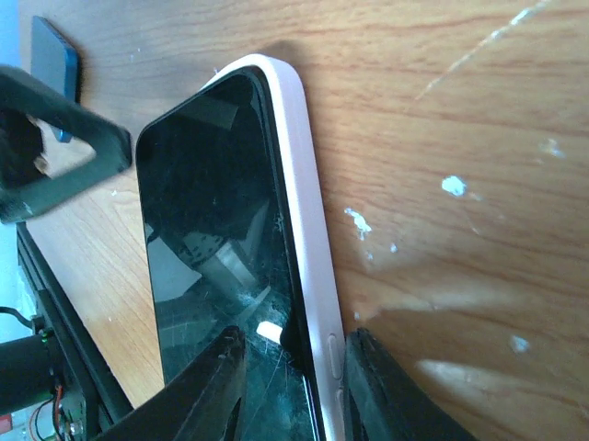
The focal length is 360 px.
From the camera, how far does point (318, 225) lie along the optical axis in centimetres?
9.6

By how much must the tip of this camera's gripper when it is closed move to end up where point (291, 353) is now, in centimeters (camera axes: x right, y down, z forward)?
(-0.2, 0.4, 0.1)

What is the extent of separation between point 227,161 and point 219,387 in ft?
0.214

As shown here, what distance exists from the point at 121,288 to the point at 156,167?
0.128 m

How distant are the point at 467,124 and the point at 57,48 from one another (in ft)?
1.017

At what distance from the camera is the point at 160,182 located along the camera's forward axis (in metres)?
0.138

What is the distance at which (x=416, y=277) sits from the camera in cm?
8.3

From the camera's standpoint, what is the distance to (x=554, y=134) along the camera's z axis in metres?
0.063

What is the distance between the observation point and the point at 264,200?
0.100 metres

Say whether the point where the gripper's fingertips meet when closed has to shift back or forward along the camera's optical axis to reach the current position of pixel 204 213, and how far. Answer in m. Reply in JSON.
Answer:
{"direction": "forward", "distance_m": 0.024}

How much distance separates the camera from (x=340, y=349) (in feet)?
0.308

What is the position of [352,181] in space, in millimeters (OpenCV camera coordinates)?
(15, -10, 95)

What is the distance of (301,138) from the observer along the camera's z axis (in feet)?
0.318

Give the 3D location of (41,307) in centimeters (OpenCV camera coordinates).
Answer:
(-27.3, 9.6, 38.5)

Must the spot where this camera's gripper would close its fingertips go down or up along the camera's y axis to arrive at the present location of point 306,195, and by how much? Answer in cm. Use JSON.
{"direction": "up", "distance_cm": 3.9}

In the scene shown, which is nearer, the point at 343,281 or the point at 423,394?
the point at 423,394

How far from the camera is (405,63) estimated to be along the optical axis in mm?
81

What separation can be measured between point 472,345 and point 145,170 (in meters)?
0.128

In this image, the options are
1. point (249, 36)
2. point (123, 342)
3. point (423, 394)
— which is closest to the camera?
point (423, 394)

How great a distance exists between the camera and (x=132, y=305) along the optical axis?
0.219 m

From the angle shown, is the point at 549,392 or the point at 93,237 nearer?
the point at 549,392

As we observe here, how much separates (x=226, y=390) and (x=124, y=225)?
0.174 metres

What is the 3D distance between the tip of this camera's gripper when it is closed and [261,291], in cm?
1.8

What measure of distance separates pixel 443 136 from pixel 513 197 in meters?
0.019

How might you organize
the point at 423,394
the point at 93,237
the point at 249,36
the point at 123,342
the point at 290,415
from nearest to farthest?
the point at 423,394, the point at 290,415, the point at 249,36, the point at 123,342, the point at 93,237

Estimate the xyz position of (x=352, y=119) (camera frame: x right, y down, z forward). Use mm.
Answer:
(15, -26, 93)

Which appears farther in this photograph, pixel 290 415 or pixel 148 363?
pixel 148 363
